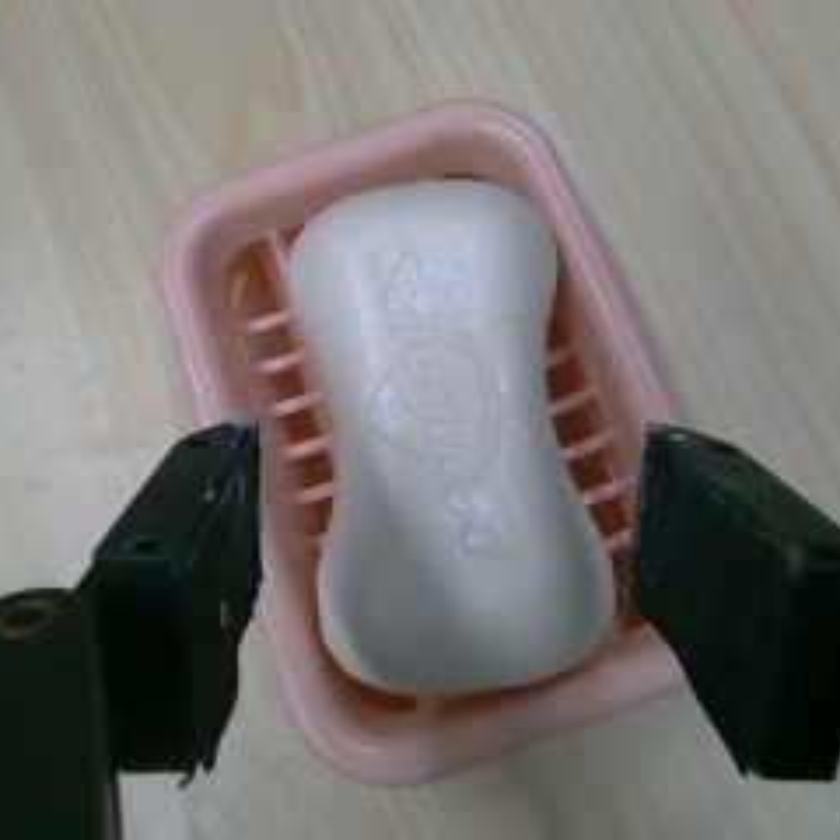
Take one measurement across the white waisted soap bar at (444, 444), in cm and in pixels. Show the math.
Real size ≈ 8.8 cm
Opposite edges: (407, 188), (479, 687)
Size in pixels = sqrt((479 - 407)^2 + (687 - 188)^2) = 504 px
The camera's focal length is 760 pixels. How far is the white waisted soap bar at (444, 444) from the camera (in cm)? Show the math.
Depth = focal length * real size / size in pixels = 760 * 8.8 / 504 = 13.3 cm
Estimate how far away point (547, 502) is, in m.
0.12
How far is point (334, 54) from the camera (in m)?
0.20
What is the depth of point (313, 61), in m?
0.20
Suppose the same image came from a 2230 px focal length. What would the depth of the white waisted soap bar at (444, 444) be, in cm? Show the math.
Depth = focal length * real size / size in pixels = 2230 * 8.8 / 504 = 38.9 cm
